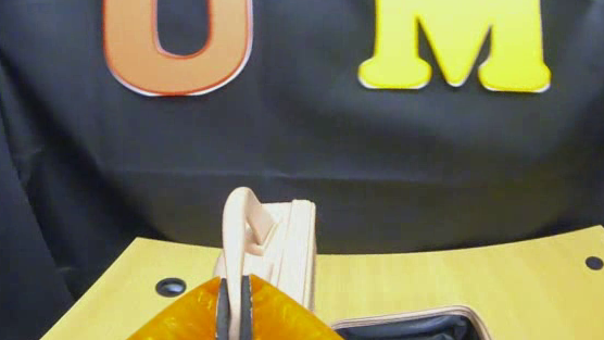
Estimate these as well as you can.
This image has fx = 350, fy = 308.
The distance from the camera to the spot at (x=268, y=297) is 13 centimeters.
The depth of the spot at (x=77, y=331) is 35 centimeters.
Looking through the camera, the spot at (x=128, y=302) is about 44 centimeters away.
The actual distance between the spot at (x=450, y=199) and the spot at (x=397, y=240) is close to 13 centimeters.
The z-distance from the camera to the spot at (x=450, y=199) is 57 centimeters.
